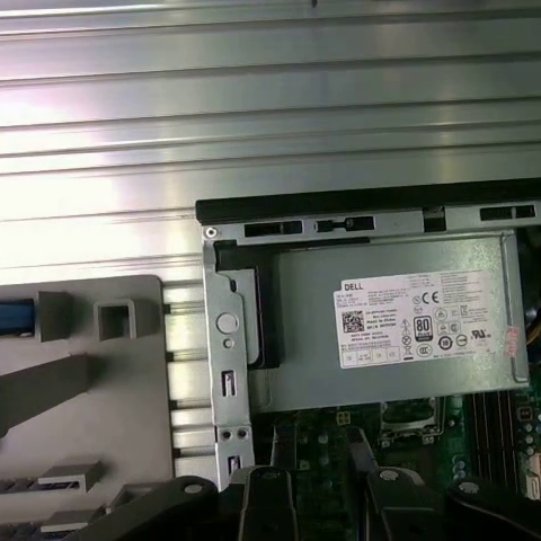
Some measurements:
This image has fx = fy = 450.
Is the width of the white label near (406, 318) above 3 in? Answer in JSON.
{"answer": false}
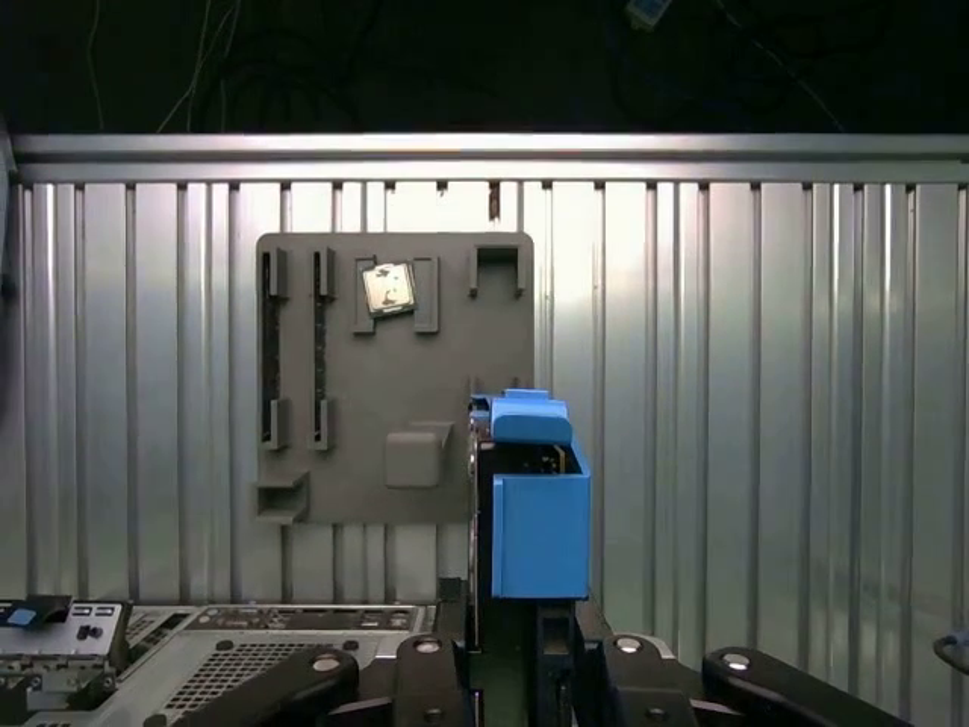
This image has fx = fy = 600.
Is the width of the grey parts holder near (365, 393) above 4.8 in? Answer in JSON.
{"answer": true}
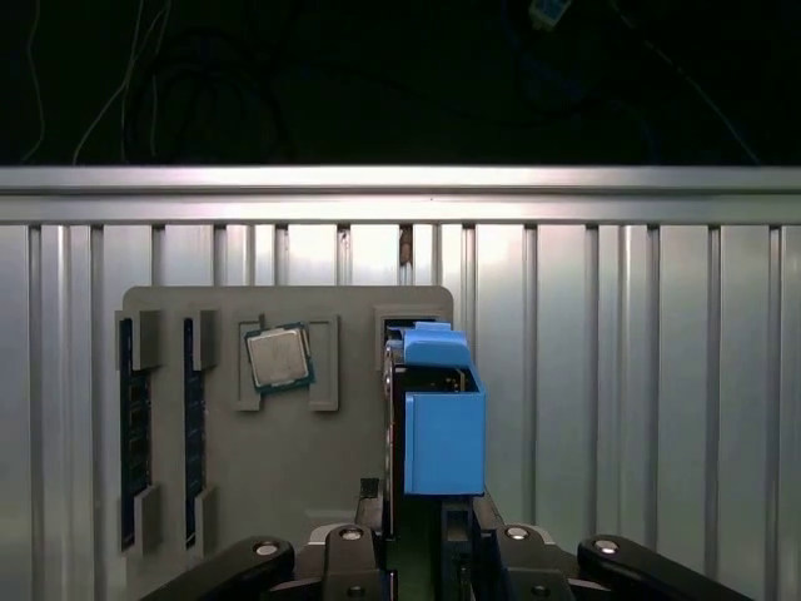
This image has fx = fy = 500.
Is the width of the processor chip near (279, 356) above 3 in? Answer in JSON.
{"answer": false}
